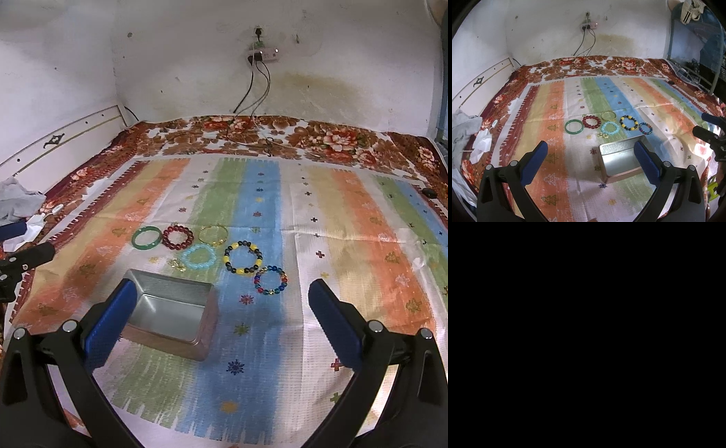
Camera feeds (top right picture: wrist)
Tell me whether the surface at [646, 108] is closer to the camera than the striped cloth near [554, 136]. No.
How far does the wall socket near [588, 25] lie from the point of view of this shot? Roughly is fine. 80 centimeters.
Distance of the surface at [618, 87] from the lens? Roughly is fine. 65 centimeters.
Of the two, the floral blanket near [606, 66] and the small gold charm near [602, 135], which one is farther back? The floral blanket.
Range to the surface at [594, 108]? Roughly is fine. 49 centimeters.
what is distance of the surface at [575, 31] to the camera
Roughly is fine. 88 centimeters.
